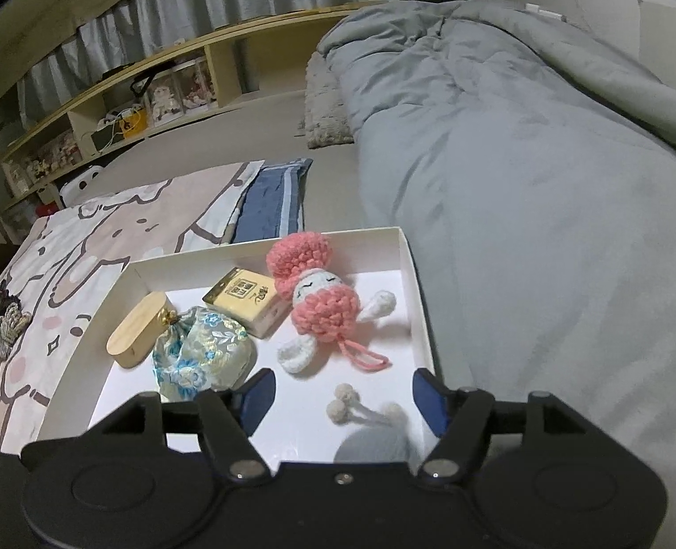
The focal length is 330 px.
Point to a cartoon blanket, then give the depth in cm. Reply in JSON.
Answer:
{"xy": [73, 259], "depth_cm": 46.5}

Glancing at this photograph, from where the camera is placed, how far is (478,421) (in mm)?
69

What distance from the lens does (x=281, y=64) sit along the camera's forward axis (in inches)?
43.82

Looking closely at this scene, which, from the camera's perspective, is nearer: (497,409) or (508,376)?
(497,409)

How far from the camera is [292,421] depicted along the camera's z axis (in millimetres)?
222

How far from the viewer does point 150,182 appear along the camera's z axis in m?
0.671

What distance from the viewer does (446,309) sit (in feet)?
0.720

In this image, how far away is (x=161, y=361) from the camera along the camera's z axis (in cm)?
24.4

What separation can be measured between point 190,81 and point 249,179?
33.81 inches

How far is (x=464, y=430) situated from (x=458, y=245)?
0.586 ft

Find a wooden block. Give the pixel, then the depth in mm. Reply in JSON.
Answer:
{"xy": [138, 331], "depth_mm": 285}

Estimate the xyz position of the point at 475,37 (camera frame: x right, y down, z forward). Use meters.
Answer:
(0.246, -0.440, 0.452)

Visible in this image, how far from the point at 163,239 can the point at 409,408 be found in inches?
16.65

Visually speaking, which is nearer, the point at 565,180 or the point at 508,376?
the point at 508,376

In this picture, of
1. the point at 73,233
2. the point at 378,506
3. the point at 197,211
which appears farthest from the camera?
the point at 73,233

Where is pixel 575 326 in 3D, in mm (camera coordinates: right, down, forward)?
(105, 22, 117)

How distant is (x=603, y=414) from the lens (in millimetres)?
86

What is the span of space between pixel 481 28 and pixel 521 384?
0.669 metres

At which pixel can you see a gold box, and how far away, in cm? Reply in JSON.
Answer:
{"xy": [247, 301], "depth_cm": 28.6}

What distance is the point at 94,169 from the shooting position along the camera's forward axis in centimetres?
103.7

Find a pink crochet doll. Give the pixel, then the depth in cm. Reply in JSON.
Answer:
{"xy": [320, 301], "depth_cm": 24.3}

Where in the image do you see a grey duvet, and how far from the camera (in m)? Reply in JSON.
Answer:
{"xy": [517, 162], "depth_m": 0.209}

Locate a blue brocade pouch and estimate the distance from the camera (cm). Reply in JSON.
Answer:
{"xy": [202, 353], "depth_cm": 24.6}
